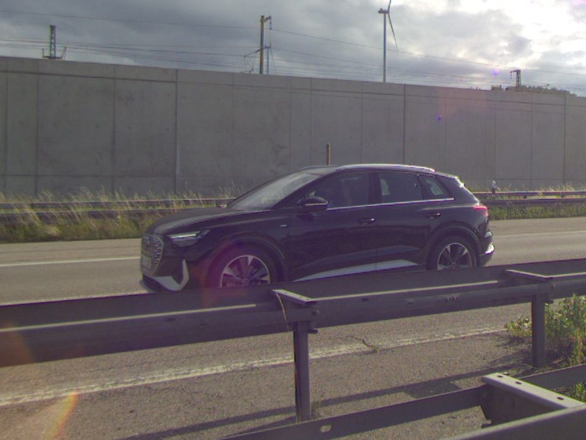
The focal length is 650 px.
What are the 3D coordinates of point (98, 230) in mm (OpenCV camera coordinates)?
(-4936, 230, 17539)

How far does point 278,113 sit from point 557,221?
17.8 metres

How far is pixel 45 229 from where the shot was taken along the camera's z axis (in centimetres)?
1727

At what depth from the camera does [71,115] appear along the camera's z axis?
23012 millimetres

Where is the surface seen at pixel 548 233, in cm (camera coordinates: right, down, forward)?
(363, 20, 885)

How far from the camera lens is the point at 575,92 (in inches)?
1276

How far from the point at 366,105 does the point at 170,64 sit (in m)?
8.35

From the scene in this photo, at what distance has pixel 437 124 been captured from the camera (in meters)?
29.0

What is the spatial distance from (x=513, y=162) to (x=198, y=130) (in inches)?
620

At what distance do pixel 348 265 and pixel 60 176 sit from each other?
1767cm

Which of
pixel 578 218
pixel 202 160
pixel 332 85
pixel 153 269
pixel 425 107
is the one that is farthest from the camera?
pixel 425 107

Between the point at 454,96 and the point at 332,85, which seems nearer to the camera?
the point at 332,85

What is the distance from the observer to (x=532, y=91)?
102ft

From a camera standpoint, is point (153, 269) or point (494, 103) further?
point (494, 103)

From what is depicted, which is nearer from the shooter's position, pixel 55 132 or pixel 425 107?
pixel 55 132

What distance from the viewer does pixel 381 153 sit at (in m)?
28.0

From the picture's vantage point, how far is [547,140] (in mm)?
31828

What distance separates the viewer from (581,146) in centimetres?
3283

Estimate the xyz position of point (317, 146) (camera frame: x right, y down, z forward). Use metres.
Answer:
(1.06, -2.93, 26.72)

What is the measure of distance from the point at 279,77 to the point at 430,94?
7.43 metres

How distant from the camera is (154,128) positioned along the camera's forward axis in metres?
24.1

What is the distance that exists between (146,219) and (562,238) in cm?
1212

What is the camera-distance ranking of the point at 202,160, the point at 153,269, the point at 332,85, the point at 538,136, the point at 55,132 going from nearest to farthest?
the point at 153,269 → the point at 55,132 → the point at 202,160 → the point at 332,85 → the point at 538,136
